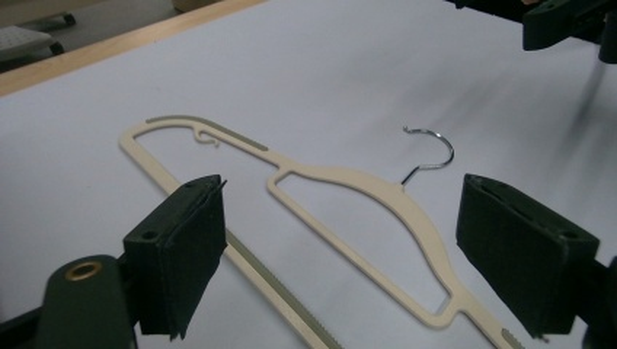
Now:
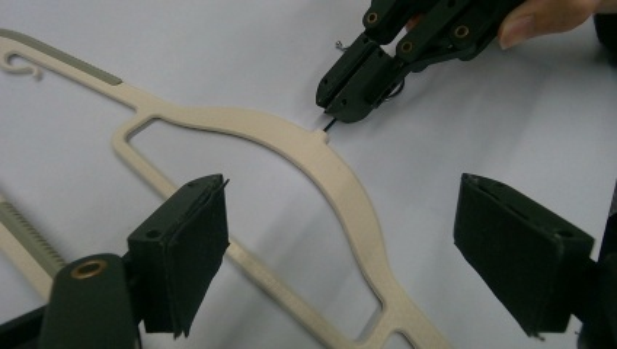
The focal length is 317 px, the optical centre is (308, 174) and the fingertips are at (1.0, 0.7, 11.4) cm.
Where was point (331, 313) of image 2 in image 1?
[416, 296]
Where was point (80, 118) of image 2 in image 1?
[245, 170]
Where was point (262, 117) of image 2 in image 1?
[359, 173]
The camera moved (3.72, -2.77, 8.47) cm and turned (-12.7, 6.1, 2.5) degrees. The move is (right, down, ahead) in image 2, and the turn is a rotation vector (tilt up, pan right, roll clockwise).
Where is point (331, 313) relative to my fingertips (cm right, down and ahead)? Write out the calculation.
In image 1: (416, 296)
Lens distortion: small
Corrected for the turn = (416, 296) rotated by (12.7, -6.1, -2.5) degrees = (378, 215)
Parallax in y = 215 − 313 = -98 px
Pixels from centre = 215 − 174 = 41 px
Depth = (focal length × move down − pixels from centre × move ahead) ÷ parallax = (317 × (-2.77) − 41 × 8.47) ÷ (-98) = (-878.09 − 347.27) ÷ (-98) = -1225.36 ÷ (-98) = 12.5 cm
Right of the camera = (x − centre x) × depth ÷ focal length = (331 − 308) × 12.5 ÷ 317 = 0.9 cm
Down from the camera = (y − centre y) × depth ÷ focal length = (313 − 174) × 12.5 ÷ 317 = 5.5 cm
From the fingertips = (right, down, depth) − fingertips = (0.9, 5.5, 12.5) − (1.0, 0.7, 11.4) = (-0.1, 4.8, 1.1) cm
Between the fingers? no
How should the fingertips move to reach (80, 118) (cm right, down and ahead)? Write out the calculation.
In image 1: (245, 170)
Lens distortion: small
Corrected for the turn = (245, 170) rotated by (12.7, -6.1, -2.5) degrees = (205, 101)
Parallax in x = 205 − 80 = 125 px
Pixels from centre = 205 − 308 = -103 px
Depth = (focal length × move right − pixels from centre × move ahead) ÷ parallax = (317 × 3.72 − (-103) × 8.47) ÷ 125 = (1179.24 − (-872.41)) ÷ 125 = 2051.65 ÷ 125 = 16.4 cm
Right of the camera = (x − centre x) × depth ÷ focal length = (80 − 308) × 16.4 ÷ 317 = -11.8 cm
Down from the camera = (y − centre y) × depth ÷ focal length = (118 − 174) × 16.4 ÷ 317 = -2.9 cm
From the fingertips = (right, down, depth) − fingertips = (-11.8, -2.9, 16.4) − (1.0, 0.7, 11.4) = (-12.8, -3.6, 5.0) cm
Between the fingers? no
